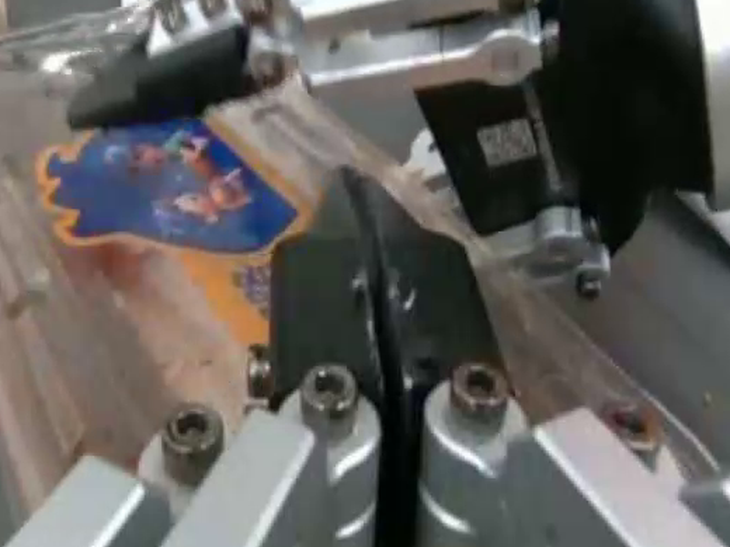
Point (645, 275) — depth? (Unit: cm)
approx. 25.3 centimetres
What depth does the camera see point (420, 35) at? (Unit: cm)
approx. 11.9 centimetres
Check: point (597, 265) nearer than 33 centimetres to camera? Reply YES or NO.
YES
Tell me the distance from the viewpoint to point (559, 83). (Unit: cm)
approx. 13.1 centimetres
Give me the range from the camera to point (47, 373). (Unit: cm)
approx. 16.1 centimetres
In this photo, does point (701, 21) lie less than 20 centimetres from the point the shot was taken from? Reply YES or NO.
YES
camera to point (631, 72) distance pls
(Unit: cm)
approx. 12.7 centimetres
